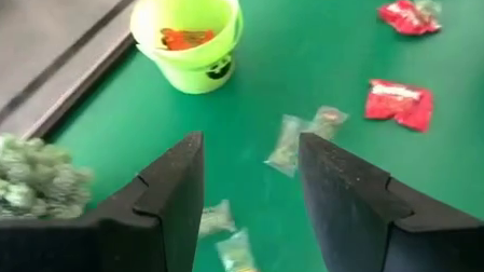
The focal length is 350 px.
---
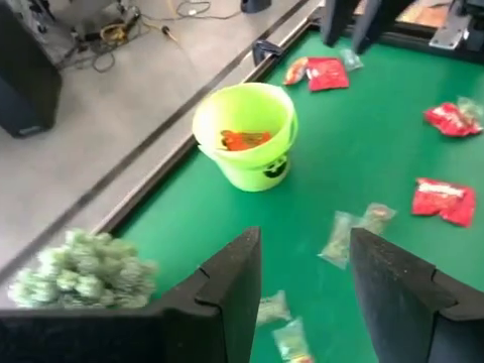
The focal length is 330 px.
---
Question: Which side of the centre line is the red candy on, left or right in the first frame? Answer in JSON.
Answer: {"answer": "right"}

